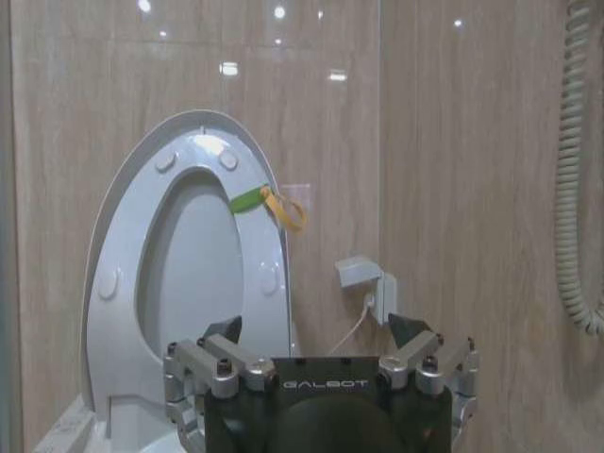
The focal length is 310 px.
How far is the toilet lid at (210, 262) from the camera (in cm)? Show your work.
Real size ≈ 36.6 cm
Edge pixels: (87, 268), (286, 259)
Size in pixels = sqrt((286 - 87)^2 + (268 - 259)^2) = 199 px
Depth = focal length * real size / size in pixels = 310 * 36.6 / 199 = 57.0 cm
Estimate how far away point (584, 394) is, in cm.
32.6
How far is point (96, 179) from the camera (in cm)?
88.9
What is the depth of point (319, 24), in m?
0.917
